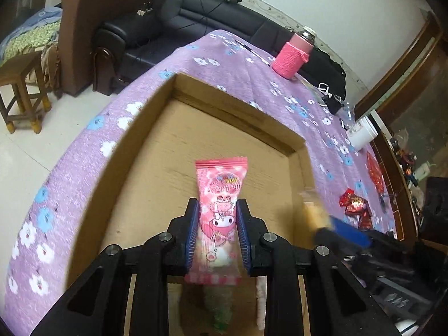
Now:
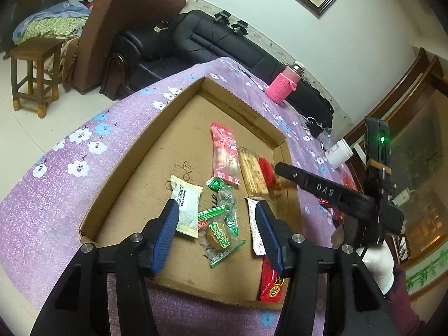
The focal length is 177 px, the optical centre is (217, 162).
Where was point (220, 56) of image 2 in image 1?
[214, 28]
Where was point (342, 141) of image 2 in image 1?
[365, 119]
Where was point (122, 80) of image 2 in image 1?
[113, 74]
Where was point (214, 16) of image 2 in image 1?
out of view
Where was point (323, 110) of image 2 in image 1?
[335, 74]
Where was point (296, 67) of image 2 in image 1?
[305, 34]
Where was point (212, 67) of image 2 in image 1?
[199, 48]
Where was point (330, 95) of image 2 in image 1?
[340, 58]
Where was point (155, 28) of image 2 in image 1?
[138, 12]
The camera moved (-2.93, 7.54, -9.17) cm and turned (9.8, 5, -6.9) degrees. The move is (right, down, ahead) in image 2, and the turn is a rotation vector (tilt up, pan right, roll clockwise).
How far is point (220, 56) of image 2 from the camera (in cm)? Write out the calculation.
Match in image 1: (214, 28)
Lens distortion: too large to triangulate
Depth by eye ≈ 132.2 cm
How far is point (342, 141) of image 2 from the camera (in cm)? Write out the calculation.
Match in image 1: (365, 119)
Lens distortion: too large to triangulate
Depth by eye ≈ 57.1 cm
